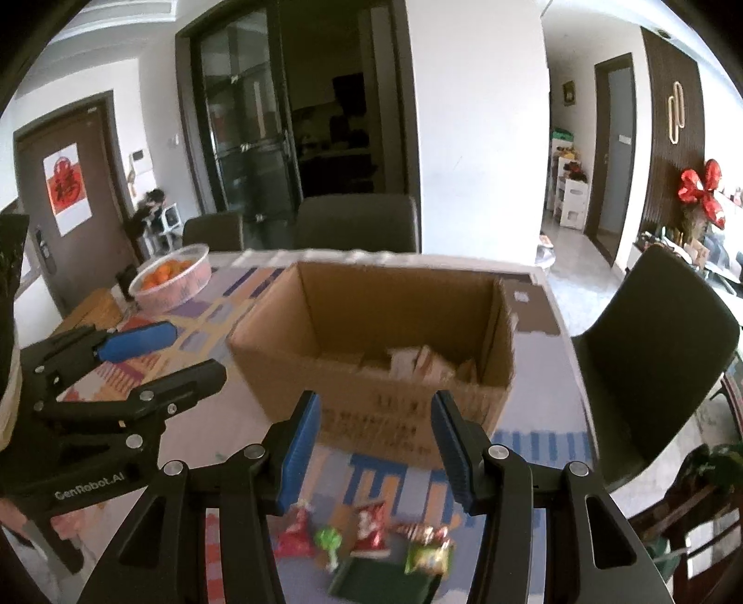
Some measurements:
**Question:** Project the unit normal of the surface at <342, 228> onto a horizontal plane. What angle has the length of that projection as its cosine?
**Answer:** 27 degrees.

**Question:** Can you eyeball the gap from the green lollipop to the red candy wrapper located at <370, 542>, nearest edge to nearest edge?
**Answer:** 1 centimetre.

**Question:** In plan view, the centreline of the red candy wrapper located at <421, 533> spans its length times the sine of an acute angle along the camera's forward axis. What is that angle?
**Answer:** 8 degrees.

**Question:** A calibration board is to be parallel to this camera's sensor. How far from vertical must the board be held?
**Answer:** 34 degrees.

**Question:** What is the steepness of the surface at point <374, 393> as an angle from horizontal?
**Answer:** 88 degrees.

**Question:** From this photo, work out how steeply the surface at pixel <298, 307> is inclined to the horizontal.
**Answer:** 89 degrees.

